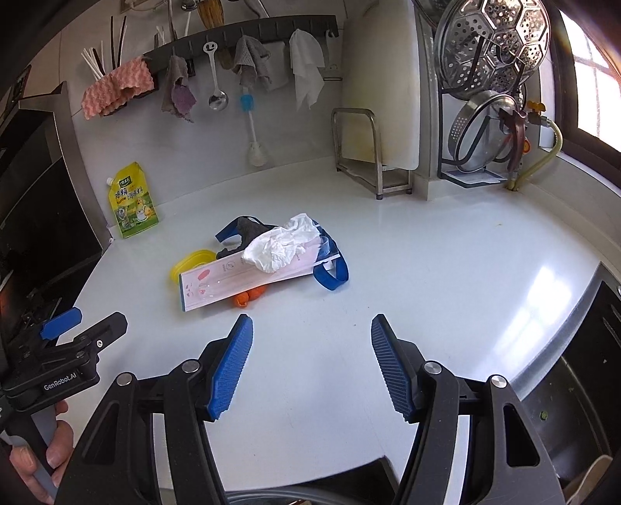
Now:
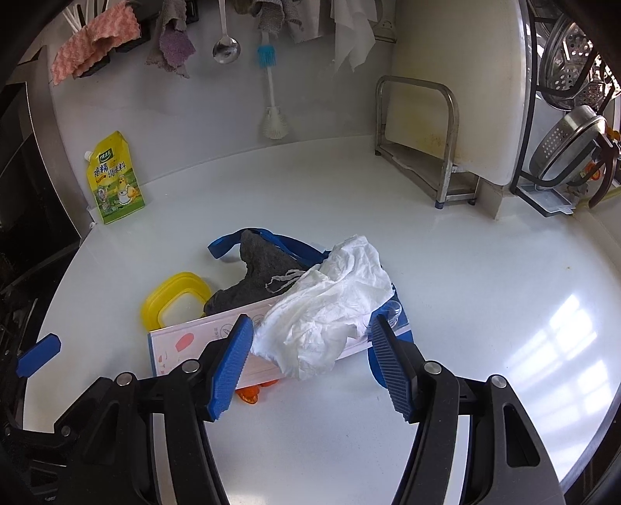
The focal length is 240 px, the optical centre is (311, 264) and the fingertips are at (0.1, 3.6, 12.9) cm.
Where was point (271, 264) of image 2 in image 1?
[255, 231]
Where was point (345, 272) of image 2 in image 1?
[292, 228]
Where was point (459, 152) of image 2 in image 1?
[384, 154]
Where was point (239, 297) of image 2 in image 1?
[237, 250]
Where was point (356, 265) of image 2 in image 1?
[299, 225]
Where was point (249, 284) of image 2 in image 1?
[243, 245]
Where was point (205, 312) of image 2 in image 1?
[217, 258]
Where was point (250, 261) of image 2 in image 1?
[244, 232]
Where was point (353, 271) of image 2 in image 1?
[297, 227]
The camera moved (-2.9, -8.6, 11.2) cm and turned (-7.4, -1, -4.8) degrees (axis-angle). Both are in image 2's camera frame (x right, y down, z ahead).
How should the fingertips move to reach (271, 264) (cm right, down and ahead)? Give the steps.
Match in image 1: (255, 231)
Lens distortion: small
With the camera's turn undone = (255, 231) rotated by (7.4, 1, 4.8) degrees = (262, 194)
Parallax in y = 194 - 264 = -70 px
Pixels from centre = 194 - 264 = -70 px
Depth = (focal length * move down - pixels from centre * move ahead) / parallax = (240 * (-8.6) - (-70) * 11.2) / (-70) = (-2064 - (-784)) / (-70) = -1280 / (-70) = 18.3 cm
Right of the camera = (x - centre x) * depth / focal length = (271 - 311) * 18.3 / 240 = -3.0 cm
Down from the camera = (y - centre y) * depth / focal length = (264 - 264) * 18.3 / 240 = 0.0 cm
Offset = (right, down, depth) - fingertips = (-3.0, 0.0, 18.3) - (0.1, 3.6, 12.9) = (-3.1, -3.6, 5.4) cm
Between the fingers? no
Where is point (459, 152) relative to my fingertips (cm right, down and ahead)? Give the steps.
Match in image 1: (384, 154)
Lens distortion: too large to triangulate
Estimated depth ≈ 22.2 cm
Right of the camera ≈ 17.6 cm
Down from the camera ≈ -13.5 cm
Offset = (right, down, depth) - fingertips = (17.6, -13.5, 22.2) - (0.1, 3.6, 12.9) = (17.5, -17.1, 9.3) cm
Between the fingers? no
